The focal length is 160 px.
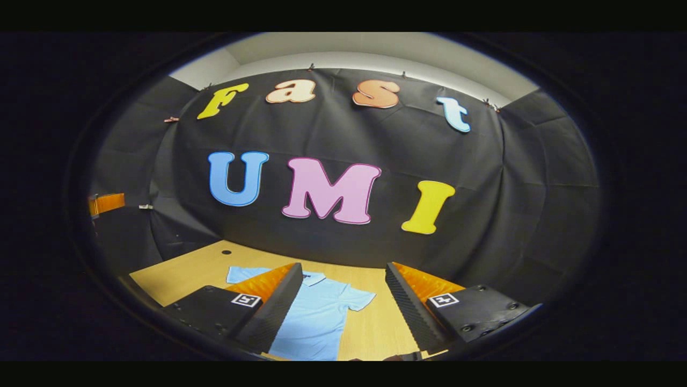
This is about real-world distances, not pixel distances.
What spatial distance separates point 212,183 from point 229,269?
1.541ft

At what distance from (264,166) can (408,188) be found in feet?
1.982

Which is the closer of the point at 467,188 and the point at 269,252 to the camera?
the point at 467,188

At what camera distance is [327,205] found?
0.653 meters

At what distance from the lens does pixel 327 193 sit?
0.636m

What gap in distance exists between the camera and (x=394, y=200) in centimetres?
65.1

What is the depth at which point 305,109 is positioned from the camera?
1.726 feet

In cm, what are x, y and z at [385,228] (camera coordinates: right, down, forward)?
(18.1, 10.8, 69.6)

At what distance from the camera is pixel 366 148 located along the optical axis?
58.6 cm

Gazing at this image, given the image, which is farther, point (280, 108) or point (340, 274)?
point (340, 274)

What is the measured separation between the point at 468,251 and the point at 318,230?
35.39 inches

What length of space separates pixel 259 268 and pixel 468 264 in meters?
1.117

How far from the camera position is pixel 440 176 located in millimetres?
606

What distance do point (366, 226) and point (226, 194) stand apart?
68.3 centimetres

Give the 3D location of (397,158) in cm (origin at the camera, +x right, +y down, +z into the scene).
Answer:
(21.0, -21.2, 59.0)

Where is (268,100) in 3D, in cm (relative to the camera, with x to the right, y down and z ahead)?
(-34.4, -55.0, 50.8)

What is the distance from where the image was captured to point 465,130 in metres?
0.508

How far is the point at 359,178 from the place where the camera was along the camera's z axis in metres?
0.617

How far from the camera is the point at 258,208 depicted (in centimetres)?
65.2

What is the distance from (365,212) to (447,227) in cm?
44.9
